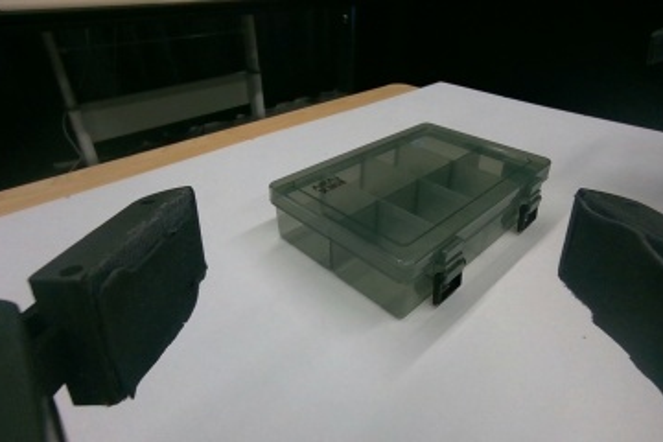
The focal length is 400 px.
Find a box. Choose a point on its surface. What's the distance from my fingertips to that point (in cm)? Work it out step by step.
Where the fingertips would meet: pixel (391, 228), depth: about 11.2 cm
Box: pixel (395, 210), depth: about 28.1 cm
Forward = object depth - fingertip depth = 28.1 - 11.2 = 16.9 cm
Right of the fingertips: about 1.8 cm
Down from the fingertips: about -0.9 cm
Total distance = sqrt(forward^2 + right^2 + down^2) = sqrt(16.9^2 + 1.8^2 + (-0.9)^2) = 17.0 cm
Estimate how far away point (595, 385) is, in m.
0.211
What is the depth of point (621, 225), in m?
0.076
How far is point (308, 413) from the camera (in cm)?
19.6
